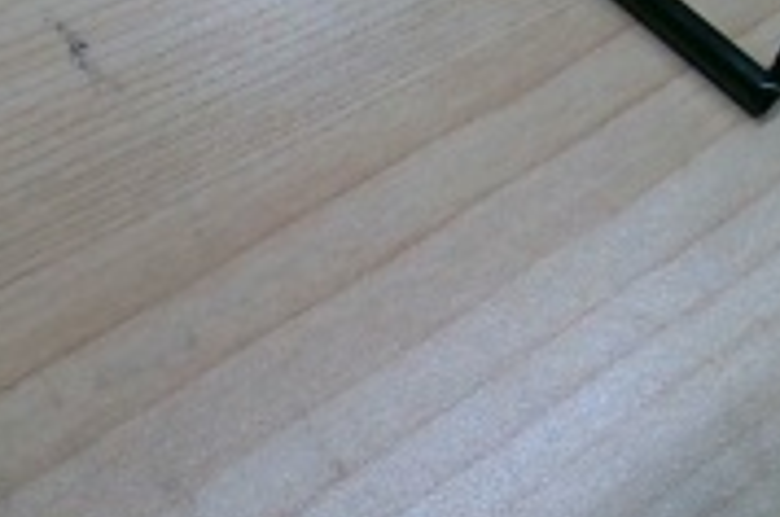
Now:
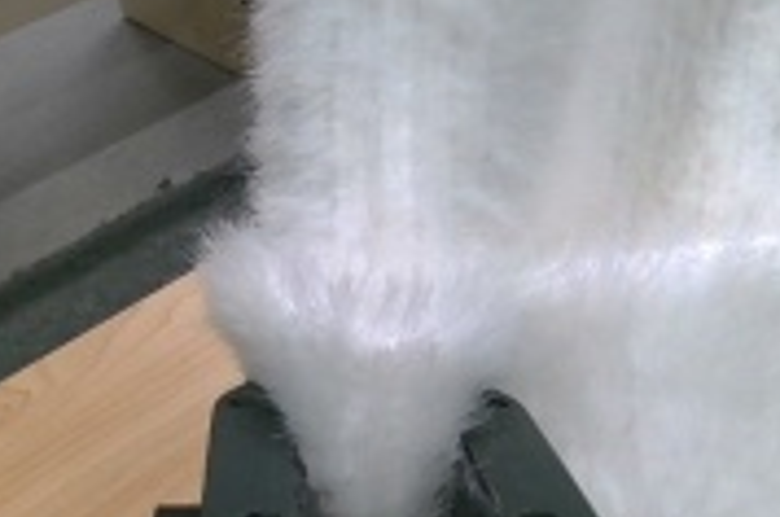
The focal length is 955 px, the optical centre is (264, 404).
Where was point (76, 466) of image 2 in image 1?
out of view
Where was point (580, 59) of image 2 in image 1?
out of view
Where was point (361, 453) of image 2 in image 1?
moved
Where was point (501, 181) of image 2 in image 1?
out of view
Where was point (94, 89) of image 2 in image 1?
out of view
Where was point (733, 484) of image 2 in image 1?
out of view
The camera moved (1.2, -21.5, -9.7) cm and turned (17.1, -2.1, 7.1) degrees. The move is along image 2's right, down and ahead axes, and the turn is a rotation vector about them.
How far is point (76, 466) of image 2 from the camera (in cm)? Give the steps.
In image 1: out of view, so can't triangulate
Depth by eye ≈ 41.5 cm
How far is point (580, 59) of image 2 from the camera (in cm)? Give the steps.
In image 1: out of view, so can't triangulate
Depth by eye ≈ 9.1 cm
